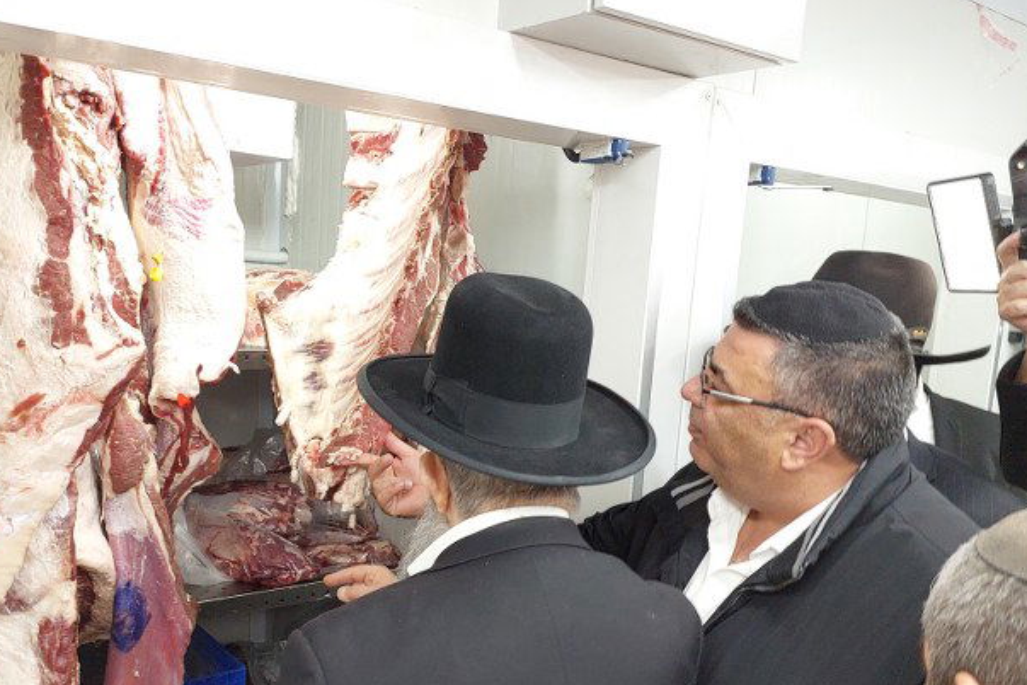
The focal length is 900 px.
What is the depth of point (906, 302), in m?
1.345
